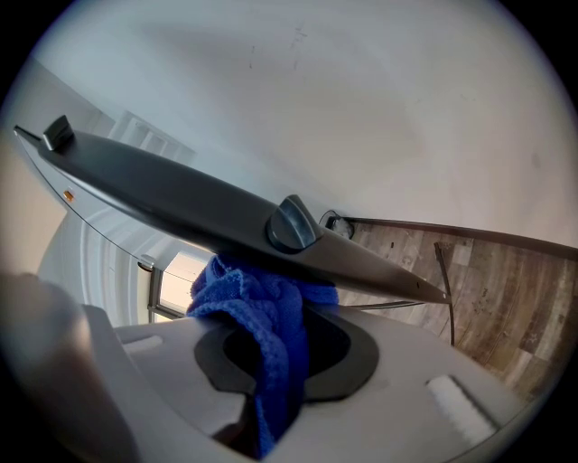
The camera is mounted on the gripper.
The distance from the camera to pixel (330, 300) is 9.8cm.
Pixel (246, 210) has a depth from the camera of 8.3cm.
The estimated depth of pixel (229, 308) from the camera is 7.0cm.
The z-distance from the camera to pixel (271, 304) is 8.6cm.
